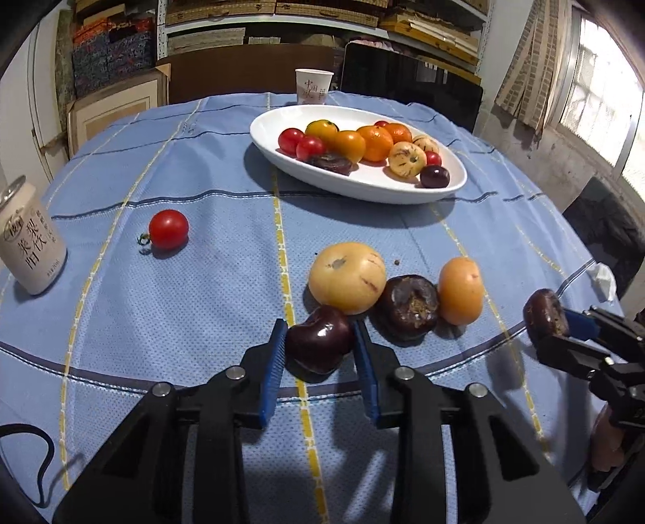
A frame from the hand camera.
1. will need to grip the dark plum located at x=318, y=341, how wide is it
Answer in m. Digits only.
0.028
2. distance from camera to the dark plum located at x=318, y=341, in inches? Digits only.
4.2
